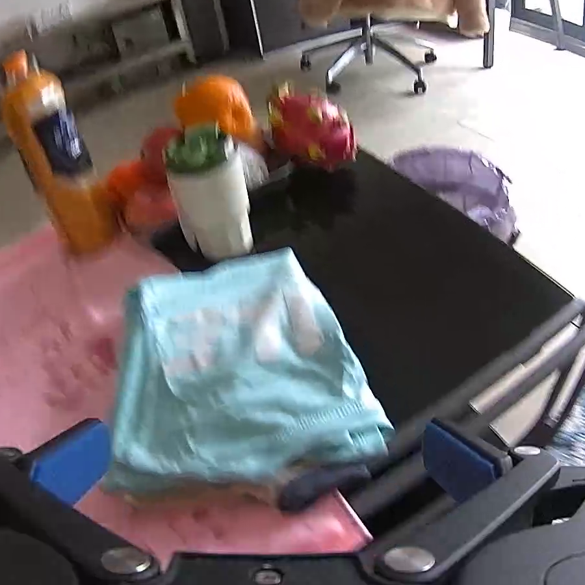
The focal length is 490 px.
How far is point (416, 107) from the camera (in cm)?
163.2
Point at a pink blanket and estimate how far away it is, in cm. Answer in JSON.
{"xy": [8, 355], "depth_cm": 56.6}
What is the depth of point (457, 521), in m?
0.066
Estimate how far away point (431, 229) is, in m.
0.592
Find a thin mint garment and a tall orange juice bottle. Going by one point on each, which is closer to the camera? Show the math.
Thin mint garment: pixel (243, 381), depth ≈ 40.9 cm
Tall orange juice bottle: pixel (37, 117), depth ≈ 50.7 cm
Comparison: 40.9 < 50.7
Answer: thin mint garment
